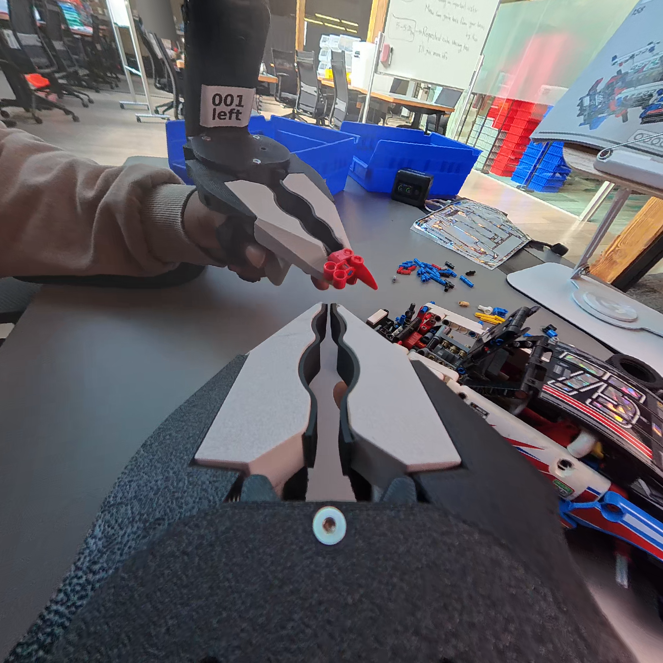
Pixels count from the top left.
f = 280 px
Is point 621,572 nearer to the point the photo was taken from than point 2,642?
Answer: no
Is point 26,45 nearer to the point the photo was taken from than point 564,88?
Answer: yes
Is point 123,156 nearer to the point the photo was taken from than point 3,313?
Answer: no
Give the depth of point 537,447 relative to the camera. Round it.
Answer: 0.17 m
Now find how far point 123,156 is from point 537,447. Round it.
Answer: 3.69 m
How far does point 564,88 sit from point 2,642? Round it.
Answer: 5.41 m
